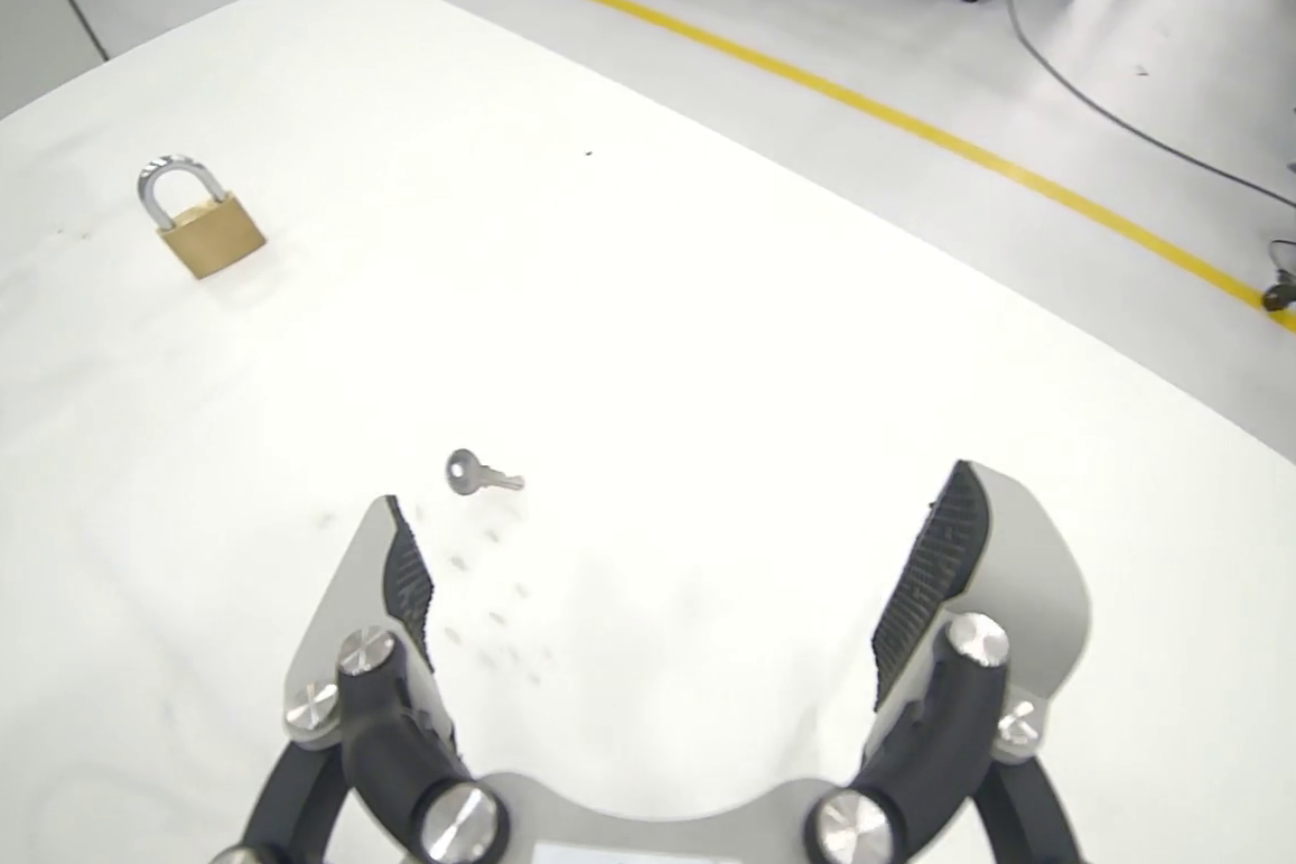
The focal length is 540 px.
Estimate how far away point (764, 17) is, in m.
1.997
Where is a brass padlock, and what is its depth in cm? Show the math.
Location: (214, 234)
Edges: (160, 235), (226, 190)
Span in pixels = √((226 − 160)² + (235 − 190)²) = 80 px
Actual span ≈ 4.2 cm
Depth = focal length × actual span ÷ span in pixels = 540 × 4.2 ÷ 80 = 28.4 cm
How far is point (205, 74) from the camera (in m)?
0.394
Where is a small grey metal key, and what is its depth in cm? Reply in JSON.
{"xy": [468, 473], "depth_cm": 22.7}
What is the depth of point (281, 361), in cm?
26.7
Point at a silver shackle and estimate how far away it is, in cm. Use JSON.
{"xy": [165, 165], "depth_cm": 24.8}
